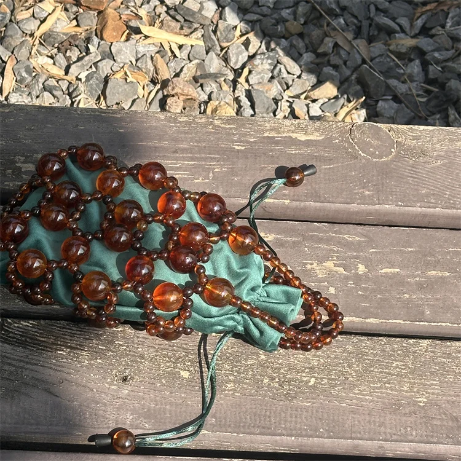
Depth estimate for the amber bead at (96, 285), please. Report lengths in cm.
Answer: 52.9
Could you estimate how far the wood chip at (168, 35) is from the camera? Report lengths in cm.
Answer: 90.0
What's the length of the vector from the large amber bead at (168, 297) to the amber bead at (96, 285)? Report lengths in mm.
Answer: 47
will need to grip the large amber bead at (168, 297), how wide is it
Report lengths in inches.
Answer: 0.8
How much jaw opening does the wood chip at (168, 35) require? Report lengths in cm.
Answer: 1.0
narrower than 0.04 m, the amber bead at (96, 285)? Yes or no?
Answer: Yes
